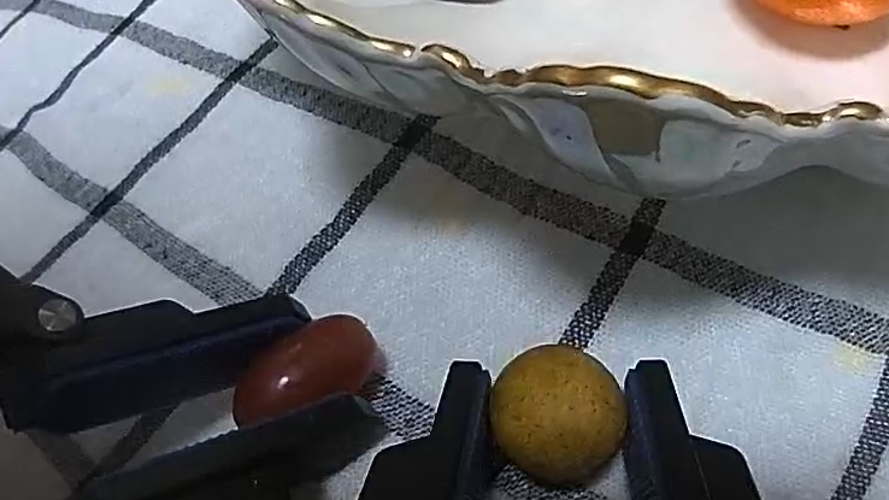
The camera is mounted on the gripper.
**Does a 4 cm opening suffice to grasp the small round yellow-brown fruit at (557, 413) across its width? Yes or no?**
Yes.

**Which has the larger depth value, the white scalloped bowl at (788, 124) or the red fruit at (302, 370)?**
The red fruit.

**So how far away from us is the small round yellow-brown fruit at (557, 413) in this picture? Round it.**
About 11 cm.

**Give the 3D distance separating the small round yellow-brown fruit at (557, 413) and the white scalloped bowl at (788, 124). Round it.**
About 5 cm.

